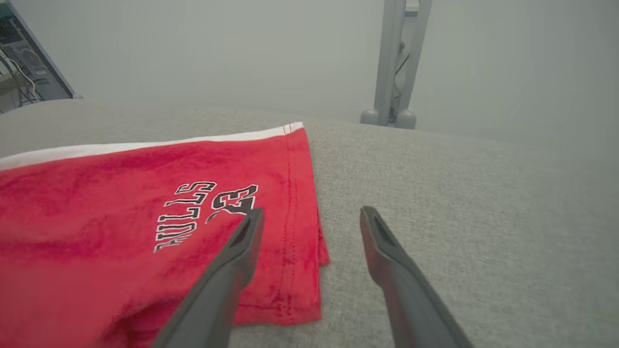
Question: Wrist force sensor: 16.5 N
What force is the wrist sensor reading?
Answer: 16.5 N

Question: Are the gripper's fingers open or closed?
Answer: Open

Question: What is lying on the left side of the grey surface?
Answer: A red piece of fabric with lettering

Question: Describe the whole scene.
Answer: A red fabric item with black and white lettering and a white edge lies on a grey surface, with two dark gripper fingers reaching in from the bottom. Behind it is a plain pale wall or panel with a metal post standing near the top, and some equipment with cables shows in the top left corner.

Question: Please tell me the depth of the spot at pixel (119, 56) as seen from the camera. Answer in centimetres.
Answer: About 62.2 centimeters

